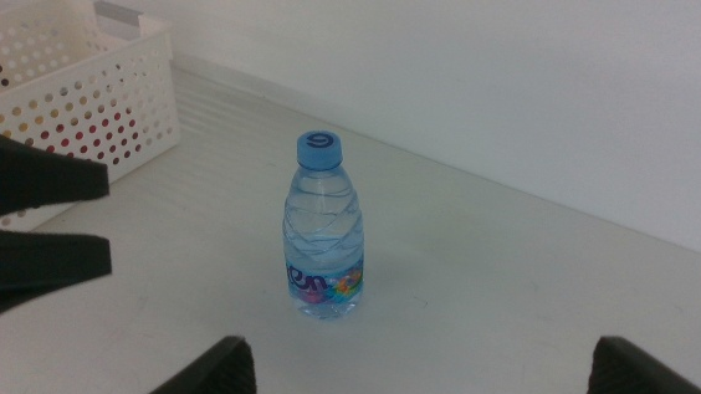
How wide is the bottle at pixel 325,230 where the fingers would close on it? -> Looks like 6.2 centimetres.
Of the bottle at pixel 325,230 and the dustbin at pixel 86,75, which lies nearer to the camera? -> It's the bottle.
